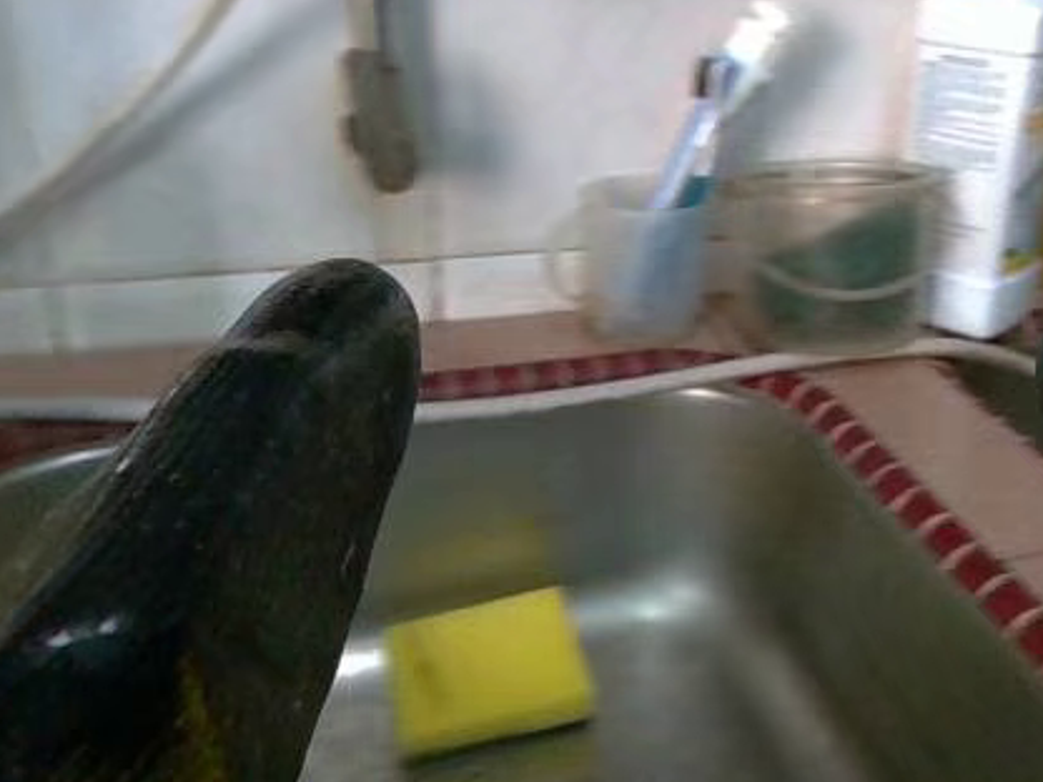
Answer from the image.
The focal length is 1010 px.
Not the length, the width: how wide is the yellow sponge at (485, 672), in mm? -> 92 millimeters, roughly.
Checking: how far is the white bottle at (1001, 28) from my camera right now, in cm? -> About 52.0 centimeters.
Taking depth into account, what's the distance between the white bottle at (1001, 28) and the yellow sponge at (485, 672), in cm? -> The distance is about 41.7 centimeters.
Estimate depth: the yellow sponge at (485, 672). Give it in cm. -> Maybe 49.3 centimeters.
